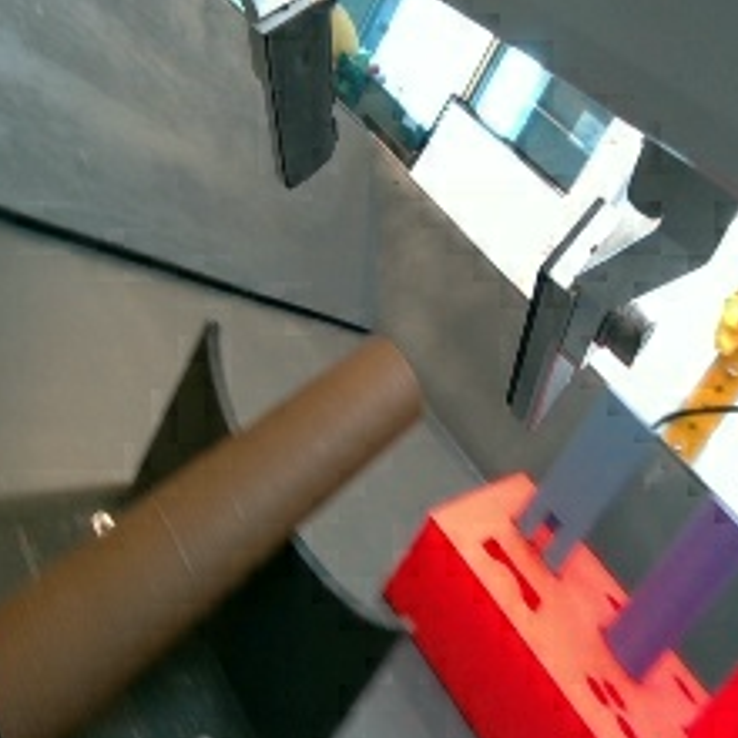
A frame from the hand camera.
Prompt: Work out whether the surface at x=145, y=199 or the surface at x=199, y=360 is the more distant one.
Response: the surface at x=145, y=199

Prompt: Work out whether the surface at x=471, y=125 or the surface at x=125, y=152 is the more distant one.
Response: the surface at x=471, y=125

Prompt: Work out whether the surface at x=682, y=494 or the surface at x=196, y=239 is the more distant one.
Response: the surface at x=682, y=494

